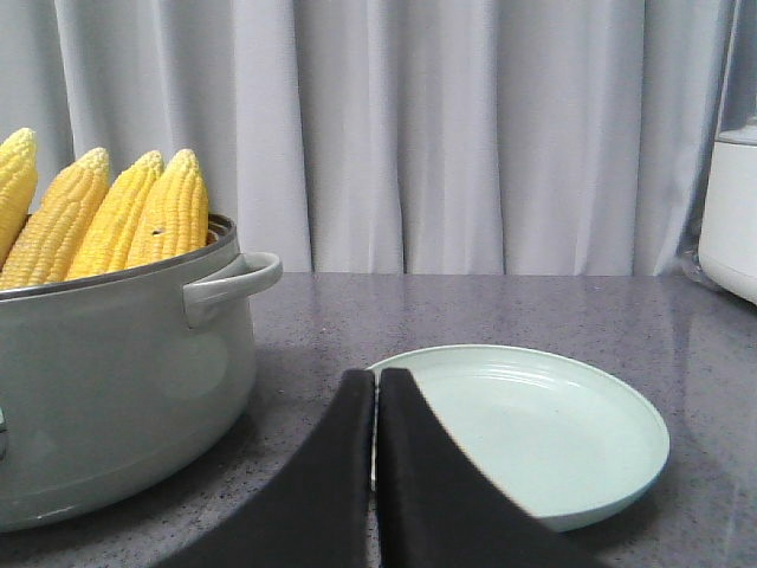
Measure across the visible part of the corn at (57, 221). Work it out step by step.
True span ≈ 3.6 cm
Edges: (37, 211), (84, 234)
Span in pixels = √((84 - 37)² + (234 - 211)²) = 52 px
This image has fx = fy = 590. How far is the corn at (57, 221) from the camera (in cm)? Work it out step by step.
Depth = focal length · true span / span in pixels = 590 · 3.6 / 52 = 40.8 cm
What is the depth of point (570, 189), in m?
0.72
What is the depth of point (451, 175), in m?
0.74
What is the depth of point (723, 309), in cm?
60.1
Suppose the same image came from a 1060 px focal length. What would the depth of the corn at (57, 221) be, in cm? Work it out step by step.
Depth = focal length · true span / span in pixels = 1060 · 3.6 / 52 = 73.4 cm
